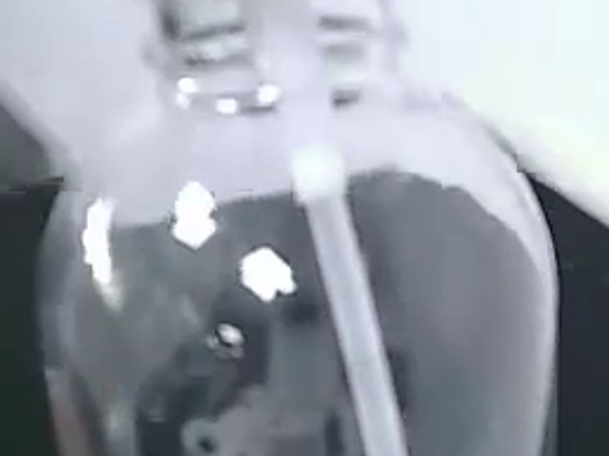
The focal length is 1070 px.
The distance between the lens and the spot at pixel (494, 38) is 552 mm.
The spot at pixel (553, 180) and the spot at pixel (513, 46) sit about 70 mm from each other.
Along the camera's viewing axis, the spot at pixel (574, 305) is 417 mm out.
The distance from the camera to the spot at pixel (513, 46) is 543 mm.
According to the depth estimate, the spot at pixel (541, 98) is 536 mm from the camera.
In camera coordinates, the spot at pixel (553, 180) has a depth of 541 mm.
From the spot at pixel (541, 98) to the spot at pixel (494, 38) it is 41 mm.
